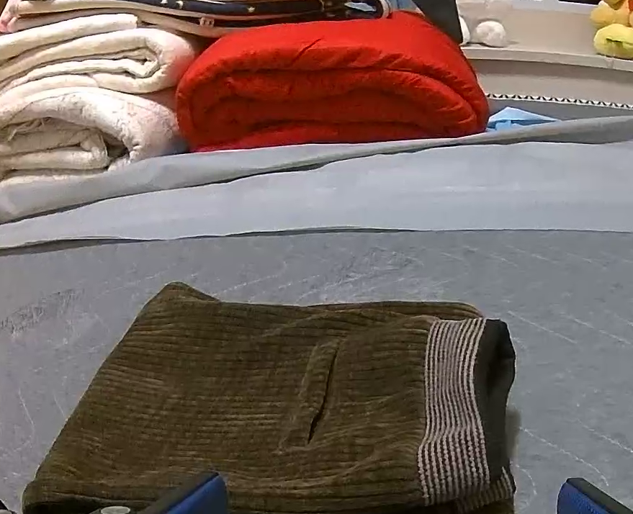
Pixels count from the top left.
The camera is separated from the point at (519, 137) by 0.912m.
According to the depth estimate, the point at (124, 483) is 0.286m from the camera.
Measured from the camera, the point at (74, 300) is 0.639m away.
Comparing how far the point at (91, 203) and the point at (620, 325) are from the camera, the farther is the point at (91, 203).
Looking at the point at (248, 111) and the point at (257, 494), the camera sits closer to the point at (257, 494).
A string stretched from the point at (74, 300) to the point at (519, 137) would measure 0.771m.
